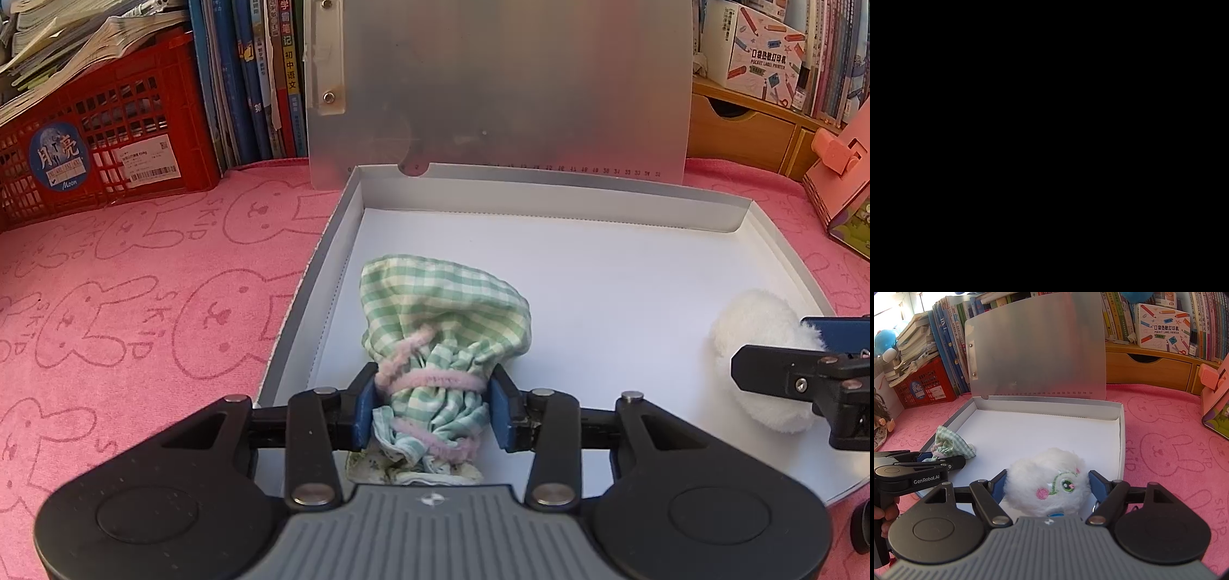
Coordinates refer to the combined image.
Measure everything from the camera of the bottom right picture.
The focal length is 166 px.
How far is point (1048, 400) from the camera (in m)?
0.26
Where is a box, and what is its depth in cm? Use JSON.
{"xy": [1029, 424], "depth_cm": 26.5}
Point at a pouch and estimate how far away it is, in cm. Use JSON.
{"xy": [952, 445], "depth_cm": 19.7}
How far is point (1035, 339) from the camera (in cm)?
27.4
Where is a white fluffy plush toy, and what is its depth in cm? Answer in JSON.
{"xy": [1049, 482], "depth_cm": 10.9}
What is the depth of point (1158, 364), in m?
0.25
